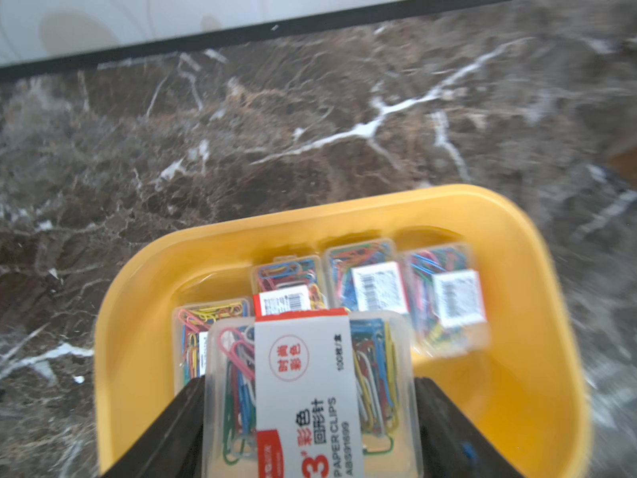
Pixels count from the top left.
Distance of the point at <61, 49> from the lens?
About 22.4 centimeters
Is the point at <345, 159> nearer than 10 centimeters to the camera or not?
No
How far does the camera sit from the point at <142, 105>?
About 21.1 centimeters
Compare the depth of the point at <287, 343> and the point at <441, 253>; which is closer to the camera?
The point at <287, 343>
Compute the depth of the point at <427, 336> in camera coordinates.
About 18.5 centimeters
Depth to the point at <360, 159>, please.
About 22.5 centimeters
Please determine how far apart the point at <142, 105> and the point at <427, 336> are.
About 27.2 centimeters
